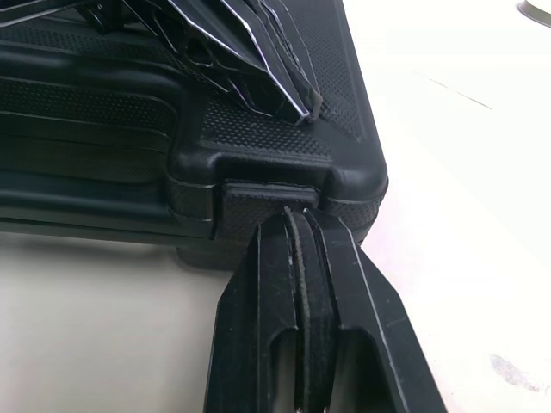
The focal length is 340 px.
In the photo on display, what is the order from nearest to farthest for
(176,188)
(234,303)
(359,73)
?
(234,303) → (176,188) → (359,73)

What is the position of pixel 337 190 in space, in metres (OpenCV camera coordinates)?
(0.018, -0.004, 0.098)

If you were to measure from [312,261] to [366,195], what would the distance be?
4.1 cm

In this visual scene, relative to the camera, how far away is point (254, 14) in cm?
9.7

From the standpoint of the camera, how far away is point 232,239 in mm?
108

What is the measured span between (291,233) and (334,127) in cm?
5.0

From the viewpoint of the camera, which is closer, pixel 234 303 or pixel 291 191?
pixel 234 303

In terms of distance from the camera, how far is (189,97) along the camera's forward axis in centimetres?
10.7

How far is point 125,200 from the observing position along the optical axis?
0.10 meters

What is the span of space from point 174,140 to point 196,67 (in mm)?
23

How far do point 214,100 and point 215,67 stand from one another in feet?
0.04

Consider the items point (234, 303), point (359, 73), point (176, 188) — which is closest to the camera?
point (234, 303)

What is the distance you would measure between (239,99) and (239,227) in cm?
3.9

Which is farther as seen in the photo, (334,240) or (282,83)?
(282,83)

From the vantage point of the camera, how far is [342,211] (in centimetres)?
10.2

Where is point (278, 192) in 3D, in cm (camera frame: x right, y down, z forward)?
(0.1, -0.4, 9.8)

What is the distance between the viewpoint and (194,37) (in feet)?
0.31

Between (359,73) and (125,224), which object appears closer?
(125,224)

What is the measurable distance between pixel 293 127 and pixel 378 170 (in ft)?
0.09

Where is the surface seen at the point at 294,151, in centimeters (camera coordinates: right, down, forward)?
(0.6, -1.5, 9.9)

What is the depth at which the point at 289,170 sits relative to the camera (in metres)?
0.10

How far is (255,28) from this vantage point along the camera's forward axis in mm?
96

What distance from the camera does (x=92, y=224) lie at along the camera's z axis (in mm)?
105
